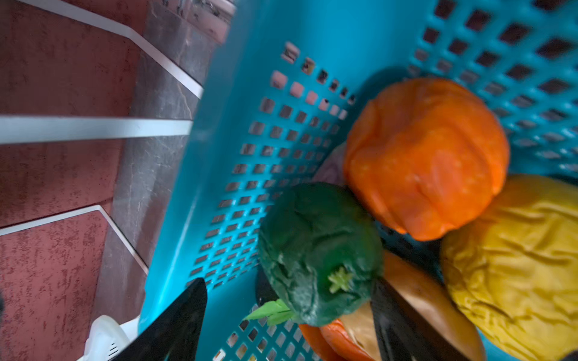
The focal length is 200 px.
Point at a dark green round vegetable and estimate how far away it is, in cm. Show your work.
Pixel: (320, 243)
Edges: (267, 277), (374, 224)
Size in the image = √((374 − 267)² + (277 − 224)²) = 119 px
Physical size ≈ 5.5 cm
Distance from the camera = focal length × physical size / size in the image = 200 × 5.5 / 119 = 9.2 cm
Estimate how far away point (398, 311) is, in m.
0.07
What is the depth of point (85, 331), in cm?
54.0
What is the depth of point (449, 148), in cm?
7.8
